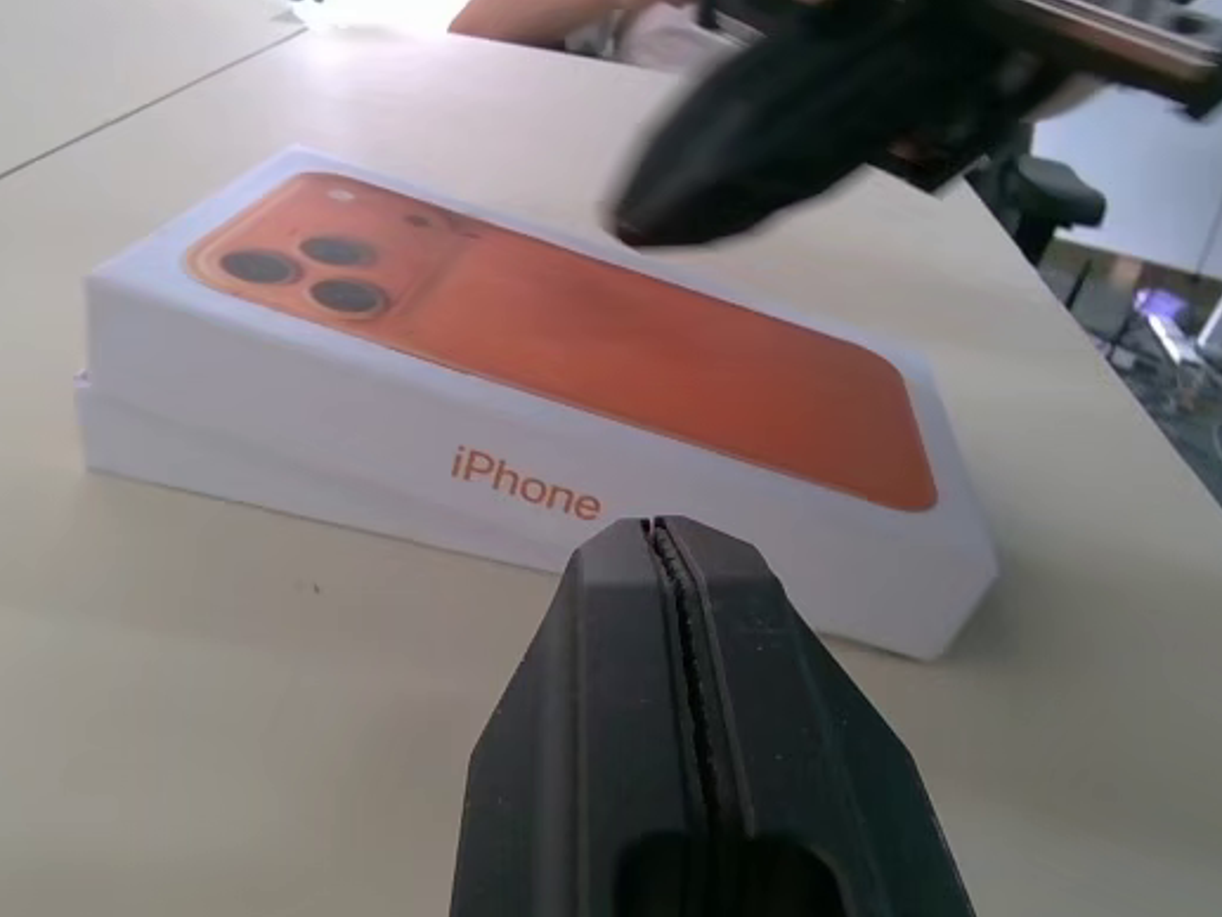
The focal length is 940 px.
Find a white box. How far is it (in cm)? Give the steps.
Position in the image: (235, 443)
Endpoints: (89, 284), (971, 488)
Size in pixels = √((971 − 89)² + (488 − 284)²) = 905 px
Actual size ≈ 18.1 cm
Depth = focal length × actual size / size in pixels = 940 × 18.1 / 905 = 18.8 cm
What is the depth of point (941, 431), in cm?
21.1
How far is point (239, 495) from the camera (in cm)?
20.1
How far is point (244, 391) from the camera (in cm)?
18.2
